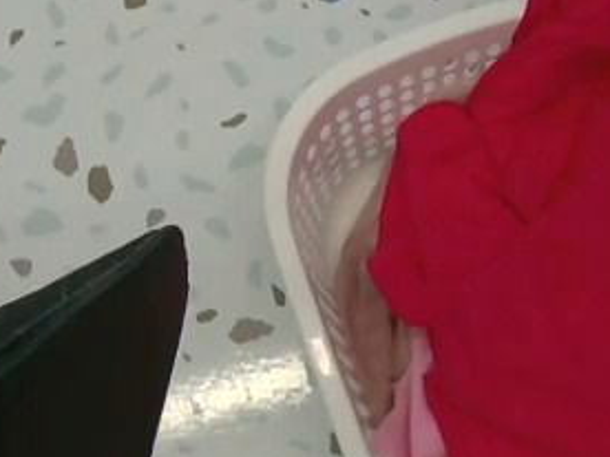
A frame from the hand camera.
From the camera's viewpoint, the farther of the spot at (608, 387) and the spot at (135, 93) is the spot at (135, 93).
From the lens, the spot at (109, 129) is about 475mm away.
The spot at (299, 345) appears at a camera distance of 439mm.
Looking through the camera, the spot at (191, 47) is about 488mm away.
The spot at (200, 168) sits 467mm from the camera.
